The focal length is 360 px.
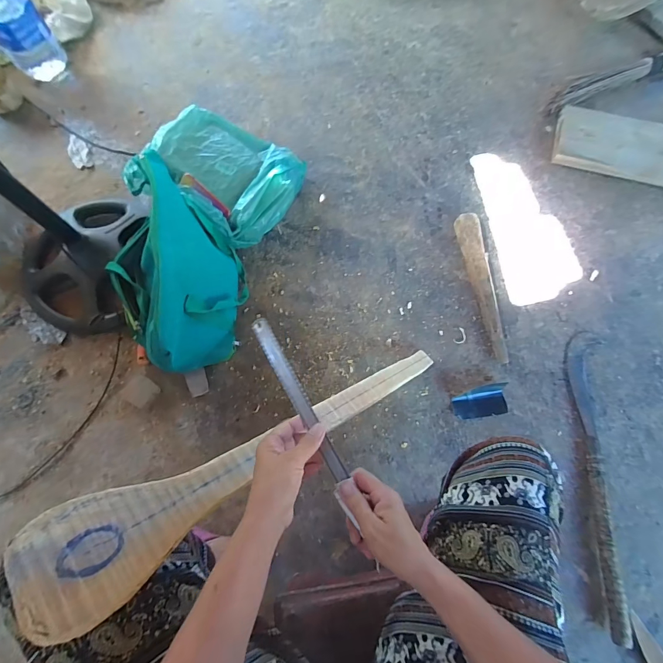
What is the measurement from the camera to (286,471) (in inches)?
14.62

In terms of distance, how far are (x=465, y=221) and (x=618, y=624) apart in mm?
929

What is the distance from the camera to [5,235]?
0.915 m

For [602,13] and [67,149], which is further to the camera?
[602,13]

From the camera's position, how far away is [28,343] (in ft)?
2.949

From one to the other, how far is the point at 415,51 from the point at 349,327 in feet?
3.569

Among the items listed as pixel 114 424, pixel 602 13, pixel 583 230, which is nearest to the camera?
pixel 114 424

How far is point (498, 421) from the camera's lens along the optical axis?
0.845 metres

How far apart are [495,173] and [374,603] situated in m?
1.129

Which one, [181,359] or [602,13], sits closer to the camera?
[181,359]

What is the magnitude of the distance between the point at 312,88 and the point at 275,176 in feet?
1.661

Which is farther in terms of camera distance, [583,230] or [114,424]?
[583,230]

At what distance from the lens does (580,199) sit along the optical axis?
1.058 m

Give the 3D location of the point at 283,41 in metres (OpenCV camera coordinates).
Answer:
(-0.172, -1.040, 1.297)

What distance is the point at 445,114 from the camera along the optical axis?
1.180 m

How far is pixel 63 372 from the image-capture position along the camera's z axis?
888mm

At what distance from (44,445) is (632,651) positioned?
4.273 ft

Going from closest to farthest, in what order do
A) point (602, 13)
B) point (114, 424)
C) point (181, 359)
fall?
point (181, 359) < point (114, 424) < point (602, 13)

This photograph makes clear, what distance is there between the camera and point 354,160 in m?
1.093

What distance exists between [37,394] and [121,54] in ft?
3.911

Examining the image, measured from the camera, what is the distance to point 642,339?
2.983 ft

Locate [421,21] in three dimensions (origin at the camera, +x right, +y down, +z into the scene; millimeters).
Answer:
(338, -1155, 1349)

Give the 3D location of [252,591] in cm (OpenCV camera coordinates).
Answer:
(-7.3, 24.0, 33.1)
